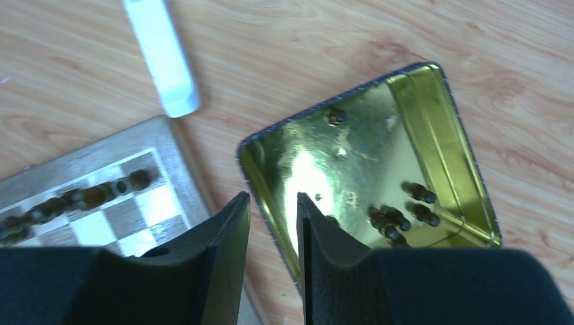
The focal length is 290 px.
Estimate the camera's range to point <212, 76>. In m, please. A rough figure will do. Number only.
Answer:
0.26
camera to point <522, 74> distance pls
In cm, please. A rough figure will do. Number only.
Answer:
27
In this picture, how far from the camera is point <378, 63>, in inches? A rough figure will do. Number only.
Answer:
11
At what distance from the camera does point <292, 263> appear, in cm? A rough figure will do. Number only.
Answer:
26
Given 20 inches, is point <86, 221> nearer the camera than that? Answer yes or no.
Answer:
Yes.
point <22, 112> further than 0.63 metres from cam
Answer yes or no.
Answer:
No.
